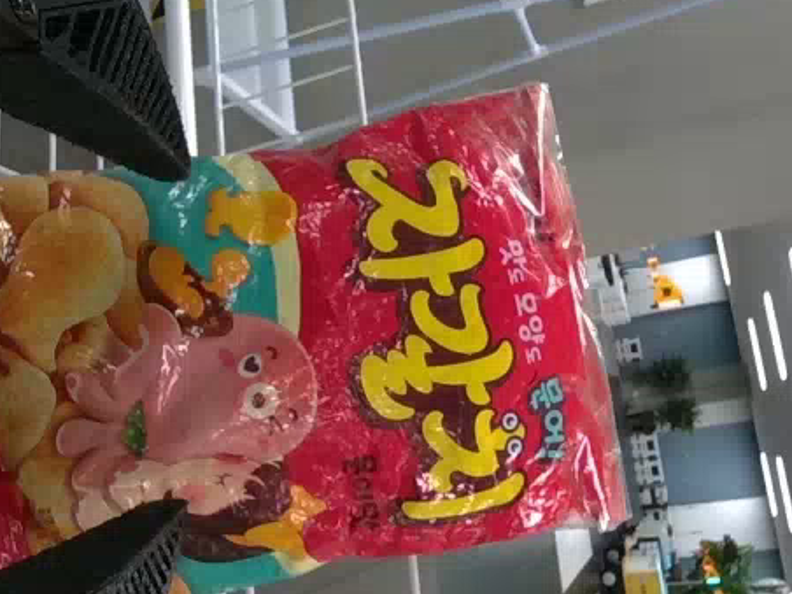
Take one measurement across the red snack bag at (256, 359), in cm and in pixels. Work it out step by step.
Real span: about 14.0 cm
Opposite edges: (231, 156), (284, 575)
Apparent span = sqrt((284 - 231)^2 + (575 - 156)^2) = 422 px
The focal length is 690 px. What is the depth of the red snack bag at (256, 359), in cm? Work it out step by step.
Distance from the camera = focal length * real span / apparent span = 690 * 14.0 / 422 = 22.9 cm
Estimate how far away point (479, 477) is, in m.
0.232
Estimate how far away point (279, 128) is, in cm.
143.1
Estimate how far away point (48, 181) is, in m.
0.209
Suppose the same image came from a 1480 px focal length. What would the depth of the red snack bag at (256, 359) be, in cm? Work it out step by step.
Distance from the camera = focal length * real span / apparent span = 1480 * 14.0 / 422 = 49.1 cm
